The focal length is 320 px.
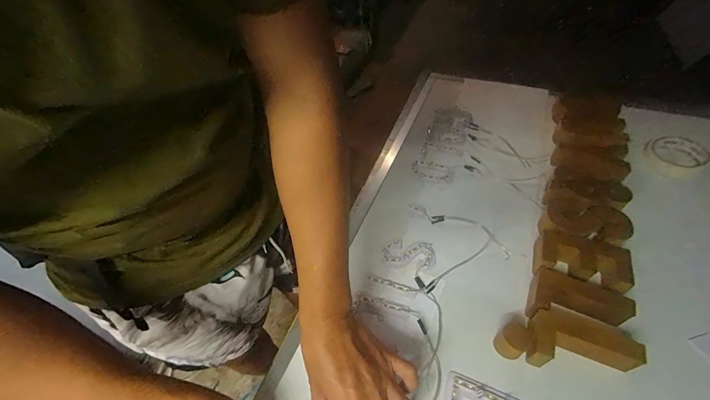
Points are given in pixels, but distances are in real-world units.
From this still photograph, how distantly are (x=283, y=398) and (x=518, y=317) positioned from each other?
0.32 metres

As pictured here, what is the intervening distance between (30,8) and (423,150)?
570mm

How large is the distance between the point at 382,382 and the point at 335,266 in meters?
0.12

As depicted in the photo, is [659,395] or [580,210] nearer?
[659,395]

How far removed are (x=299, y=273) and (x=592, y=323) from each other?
14.81 inches

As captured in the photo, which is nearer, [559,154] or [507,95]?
[559,154]

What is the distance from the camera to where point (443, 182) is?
1.932 feet

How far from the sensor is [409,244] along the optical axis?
1.677ft

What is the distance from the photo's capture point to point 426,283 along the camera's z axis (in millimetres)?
471

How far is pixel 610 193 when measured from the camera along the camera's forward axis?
506 millimetres

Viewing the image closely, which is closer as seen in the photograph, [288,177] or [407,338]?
[288,177]

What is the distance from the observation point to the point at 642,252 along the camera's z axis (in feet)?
1.65

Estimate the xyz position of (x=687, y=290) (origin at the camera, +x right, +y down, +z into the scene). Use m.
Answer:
(0.465, 0.126, 0.447)

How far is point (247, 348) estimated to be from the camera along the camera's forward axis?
615 millimetres

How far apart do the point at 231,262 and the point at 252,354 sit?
52.3cm

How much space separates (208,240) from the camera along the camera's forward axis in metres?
0.42

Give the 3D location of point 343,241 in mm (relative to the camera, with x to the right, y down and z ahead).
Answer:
(-12, 44, 344)

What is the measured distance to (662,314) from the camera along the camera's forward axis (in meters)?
0.43

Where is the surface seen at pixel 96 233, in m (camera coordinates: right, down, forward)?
(-0.236, 0.031, 0.292)

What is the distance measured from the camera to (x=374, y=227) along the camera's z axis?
536mm

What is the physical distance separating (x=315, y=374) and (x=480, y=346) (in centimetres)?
21.7

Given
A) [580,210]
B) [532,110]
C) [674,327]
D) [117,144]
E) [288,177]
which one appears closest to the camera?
[117,144]

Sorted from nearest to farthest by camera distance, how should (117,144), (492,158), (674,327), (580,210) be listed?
1. (117,144)
2. (674,327)
3. (580,210)
4. (492,158)
